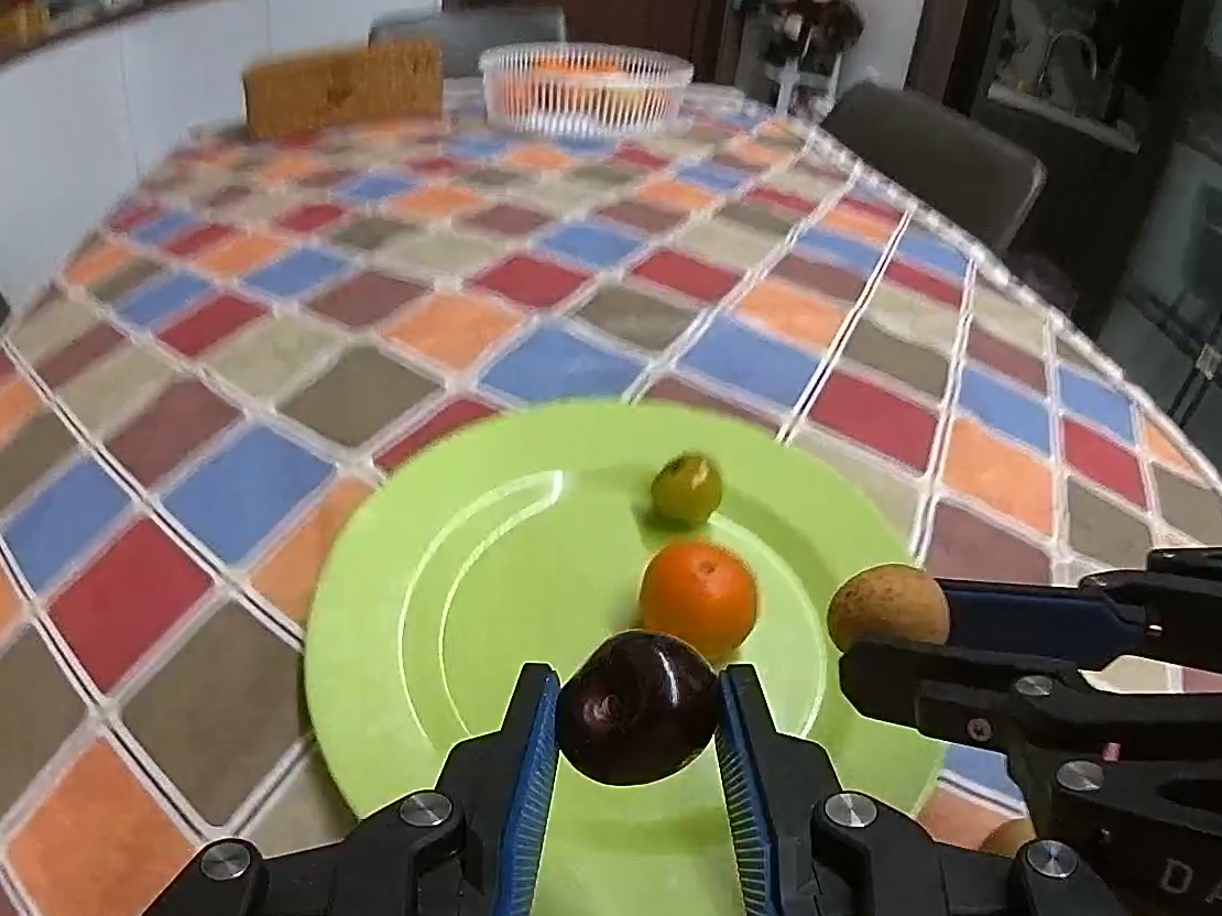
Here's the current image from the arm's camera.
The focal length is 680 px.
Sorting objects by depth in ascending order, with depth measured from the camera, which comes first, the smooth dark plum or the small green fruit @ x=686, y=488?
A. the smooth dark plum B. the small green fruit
A. the smooth dark plum
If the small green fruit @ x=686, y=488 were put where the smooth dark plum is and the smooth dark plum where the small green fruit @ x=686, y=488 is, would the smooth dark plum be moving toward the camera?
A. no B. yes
A. no
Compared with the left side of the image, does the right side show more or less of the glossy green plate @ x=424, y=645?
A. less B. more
A. less
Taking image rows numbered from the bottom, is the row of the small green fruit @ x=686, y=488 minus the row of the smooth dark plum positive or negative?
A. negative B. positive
B. positive
